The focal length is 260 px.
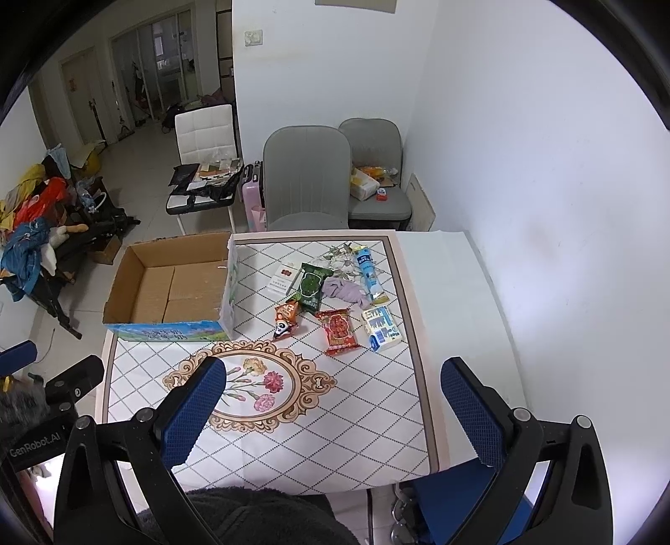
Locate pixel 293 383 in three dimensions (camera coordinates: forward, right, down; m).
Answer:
(0.518, -0.084, 0.212)

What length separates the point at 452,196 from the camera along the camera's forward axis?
3.065 ft

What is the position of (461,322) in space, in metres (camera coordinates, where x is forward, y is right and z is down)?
(0.631, 0.348, 0.102)

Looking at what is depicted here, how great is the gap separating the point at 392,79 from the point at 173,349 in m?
1.476

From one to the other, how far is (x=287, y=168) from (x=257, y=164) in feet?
1.487

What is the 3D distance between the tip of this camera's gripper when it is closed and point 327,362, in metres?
0.444

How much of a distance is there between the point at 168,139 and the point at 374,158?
10.007 ft

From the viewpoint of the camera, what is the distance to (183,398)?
76 millimetres

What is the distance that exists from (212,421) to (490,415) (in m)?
0.549

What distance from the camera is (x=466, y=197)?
0.834 meters

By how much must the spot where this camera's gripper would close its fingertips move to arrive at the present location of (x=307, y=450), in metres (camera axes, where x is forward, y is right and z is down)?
(0.311, -0.053, 0.299)

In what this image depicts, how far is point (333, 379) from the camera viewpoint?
53.2 centimetres

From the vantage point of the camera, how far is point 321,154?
3.251ft

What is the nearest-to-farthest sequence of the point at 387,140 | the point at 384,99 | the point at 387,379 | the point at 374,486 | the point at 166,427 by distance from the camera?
the point at 166,427
the point at 374,486
the point at 387,379
the point at 384,99
the point at 387,140

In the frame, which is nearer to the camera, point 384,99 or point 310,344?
point 310,344

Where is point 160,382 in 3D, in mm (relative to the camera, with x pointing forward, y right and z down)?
(476, -405, 232)

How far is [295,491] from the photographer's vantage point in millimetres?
388

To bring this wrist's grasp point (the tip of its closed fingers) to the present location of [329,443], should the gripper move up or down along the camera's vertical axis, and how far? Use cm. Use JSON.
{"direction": "down", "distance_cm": 28.7}

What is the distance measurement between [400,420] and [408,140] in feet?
4.583

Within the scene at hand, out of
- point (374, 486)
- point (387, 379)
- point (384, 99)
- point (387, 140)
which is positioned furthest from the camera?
point (387, 140)

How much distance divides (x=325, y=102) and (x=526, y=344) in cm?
139.9

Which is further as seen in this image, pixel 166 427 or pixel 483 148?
pixel 483 148

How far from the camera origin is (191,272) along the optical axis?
641 millimetres

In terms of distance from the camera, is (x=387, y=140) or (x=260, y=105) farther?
(x=387, y=140)

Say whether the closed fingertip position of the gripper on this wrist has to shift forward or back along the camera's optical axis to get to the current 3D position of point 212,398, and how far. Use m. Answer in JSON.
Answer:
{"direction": "back", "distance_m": 0.035}

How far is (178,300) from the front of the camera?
591 mm

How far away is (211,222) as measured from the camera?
5.665 feet
